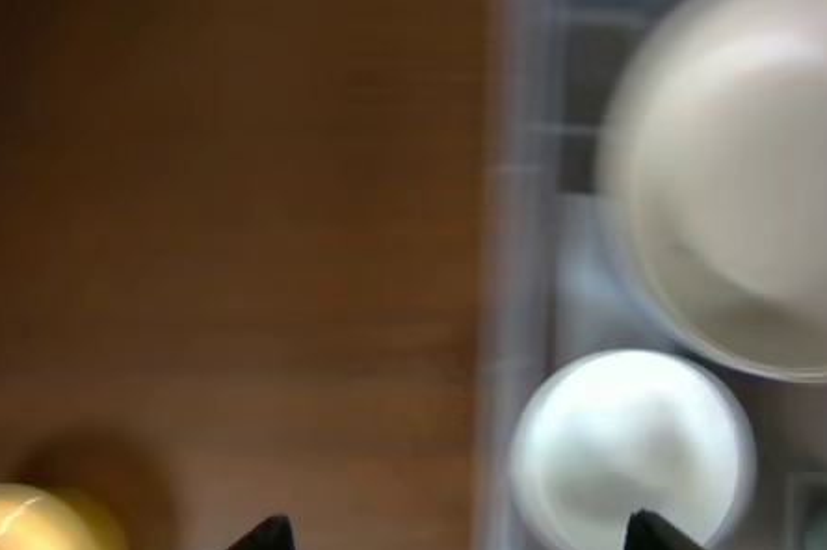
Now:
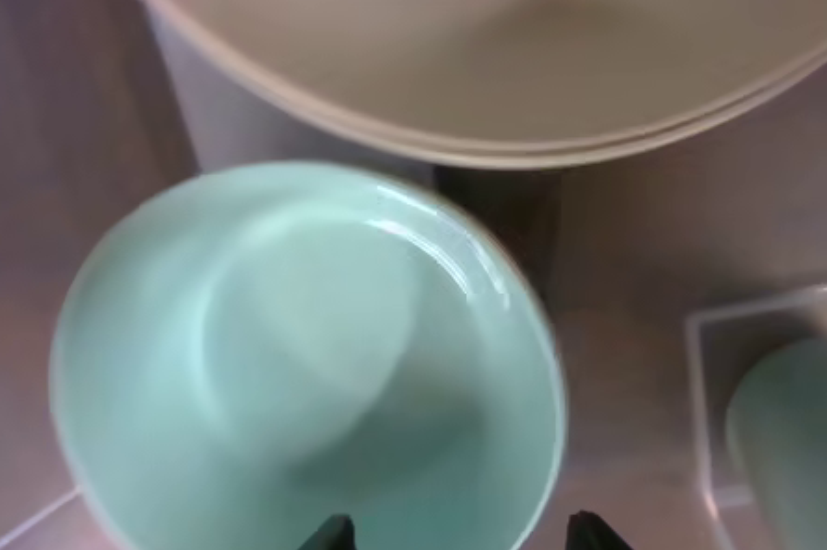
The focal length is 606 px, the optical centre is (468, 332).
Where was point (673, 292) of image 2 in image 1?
[786, 460]
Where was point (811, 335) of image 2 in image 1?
out of view
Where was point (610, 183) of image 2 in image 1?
[764, 394]
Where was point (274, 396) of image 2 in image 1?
[570, 458]
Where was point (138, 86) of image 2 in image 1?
[547, 287]
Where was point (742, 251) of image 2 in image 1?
[825, 447]
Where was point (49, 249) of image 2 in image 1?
[466, 350]
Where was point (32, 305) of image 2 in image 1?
[443, 375]
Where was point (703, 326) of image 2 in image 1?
[797, 480]
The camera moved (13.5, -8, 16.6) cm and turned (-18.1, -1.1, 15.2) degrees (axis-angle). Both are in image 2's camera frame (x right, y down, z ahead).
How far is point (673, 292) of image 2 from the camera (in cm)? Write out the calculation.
Same point in image 1: (786, 460)
Lens distortion: small
With the camera's turn undone = (786, 460) rotated by (18.1, 1.1, -15.2) degrees = (800, 178)
Disparity in x = 800 - 673 = 127 px
Pixels from centre = 800 - 468 = 332 px
Depth = (focal length * move right - pixels from centre * move ahead) / disparity = (606 * 13.5 - 332 * 16.6) / 127 = (8181 - 5511.2) / 127 = 2669.8 / 127 = 21.0 cm
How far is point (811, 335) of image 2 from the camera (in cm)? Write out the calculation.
Same point in image 1: out of view, so can't triangulate
Depth ≈ 20.8 cm
